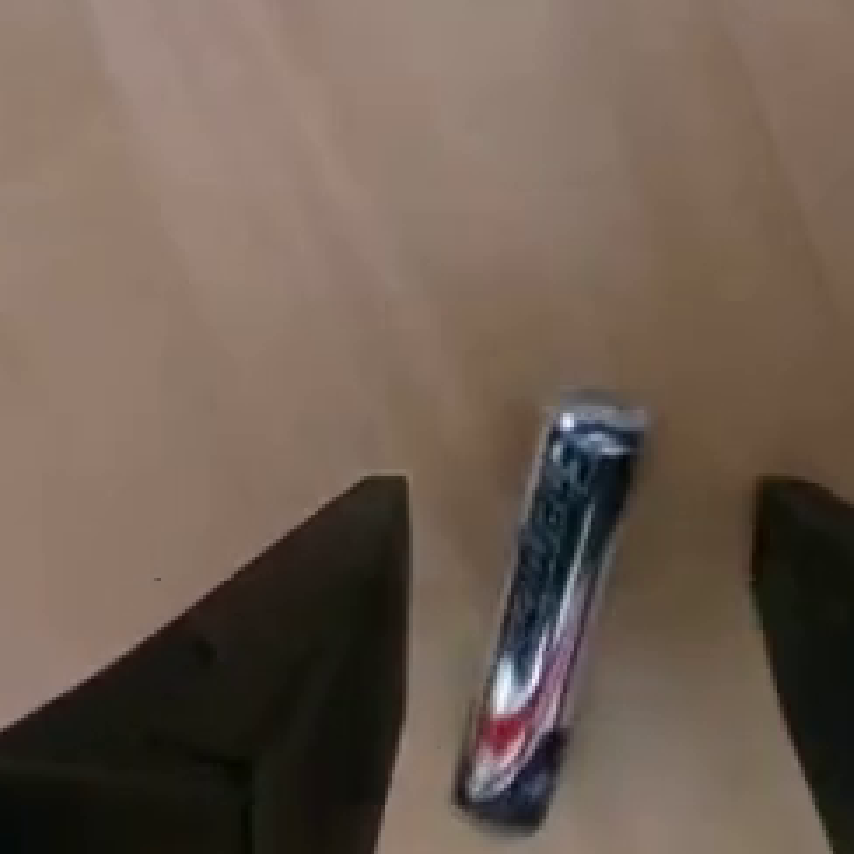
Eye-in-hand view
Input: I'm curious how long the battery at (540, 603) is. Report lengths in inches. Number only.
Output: 1.7
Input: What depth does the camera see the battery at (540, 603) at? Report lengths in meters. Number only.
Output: 0.112
